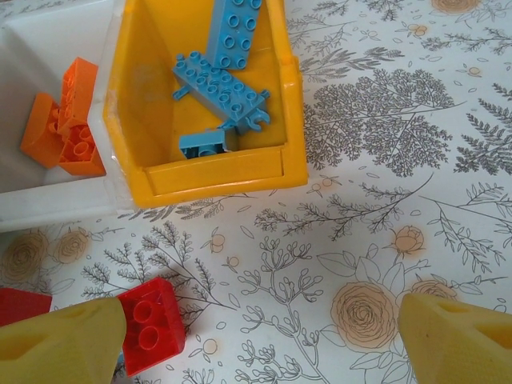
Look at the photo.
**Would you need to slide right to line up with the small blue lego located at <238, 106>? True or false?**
false

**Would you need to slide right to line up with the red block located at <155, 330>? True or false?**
false

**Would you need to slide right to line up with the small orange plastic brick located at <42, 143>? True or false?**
false

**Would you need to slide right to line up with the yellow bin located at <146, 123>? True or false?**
false

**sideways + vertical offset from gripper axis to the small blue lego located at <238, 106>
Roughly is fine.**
left: 2cm; up: 3cm

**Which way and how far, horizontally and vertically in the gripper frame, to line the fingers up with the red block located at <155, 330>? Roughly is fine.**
left: 6cm; down: 8cm

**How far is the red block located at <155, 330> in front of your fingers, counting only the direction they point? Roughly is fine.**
6cm

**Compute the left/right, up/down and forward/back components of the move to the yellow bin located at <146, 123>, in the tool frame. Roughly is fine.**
left: 8cm; up: 2cm; forward: 16cm

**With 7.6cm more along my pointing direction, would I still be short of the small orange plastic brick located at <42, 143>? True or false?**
true

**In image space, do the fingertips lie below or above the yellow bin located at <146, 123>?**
below

